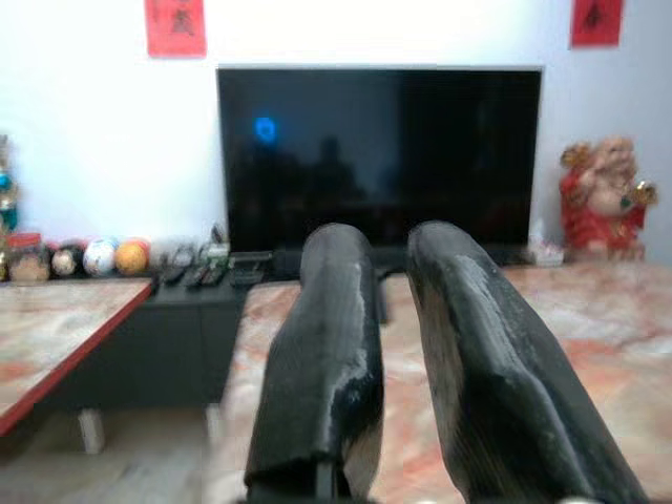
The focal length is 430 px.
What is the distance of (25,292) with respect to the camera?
2.723 feet

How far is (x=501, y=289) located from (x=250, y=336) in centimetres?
57.1

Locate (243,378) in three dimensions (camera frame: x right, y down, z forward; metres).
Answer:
(-0.107, 0.150, 0.487)

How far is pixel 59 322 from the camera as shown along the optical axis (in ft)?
2.205

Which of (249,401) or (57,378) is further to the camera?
(57,378)

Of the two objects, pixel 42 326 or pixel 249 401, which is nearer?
pixel 249 401

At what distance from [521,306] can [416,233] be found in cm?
2.8

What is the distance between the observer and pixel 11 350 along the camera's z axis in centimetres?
57.8

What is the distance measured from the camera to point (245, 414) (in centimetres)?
42.1

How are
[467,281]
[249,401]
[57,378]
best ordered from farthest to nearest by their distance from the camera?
[57,378]
[249,401]
[467,281]

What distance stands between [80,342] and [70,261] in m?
1.058

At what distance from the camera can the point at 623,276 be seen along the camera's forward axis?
2.763 ft

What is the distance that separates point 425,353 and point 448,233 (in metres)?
0.025

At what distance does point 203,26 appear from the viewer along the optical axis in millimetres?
1433

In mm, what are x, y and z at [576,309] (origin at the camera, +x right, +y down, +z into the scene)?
(385, 96, 664)

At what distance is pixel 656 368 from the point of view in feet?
1.580

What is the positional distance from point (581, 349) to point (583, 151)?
1.243 m

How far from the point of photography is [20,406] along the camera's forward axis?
1.553 feet

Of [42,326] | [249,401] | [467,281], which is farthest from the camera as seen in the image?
[42,326]

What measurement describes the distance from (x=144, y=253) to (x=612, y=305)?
1437mm

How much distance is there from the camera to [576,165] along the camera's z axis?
1.527m

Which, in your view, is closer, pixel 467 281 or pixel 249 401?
pixel 467 281

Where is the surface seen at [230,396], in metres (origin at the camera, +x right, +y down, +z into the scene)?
(-0.113, 0.159, 0.452)
